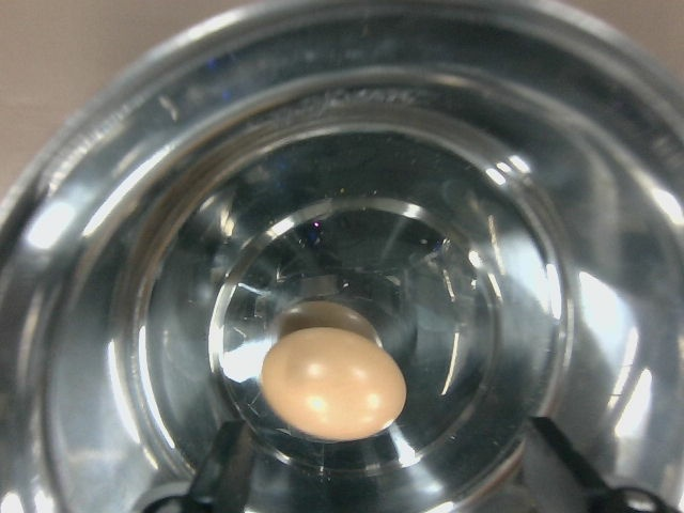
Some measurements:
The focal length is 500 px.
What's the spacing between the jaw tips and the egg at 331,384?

The gap between the jaw tips and the egg at 331,384 is about 1.4 in.

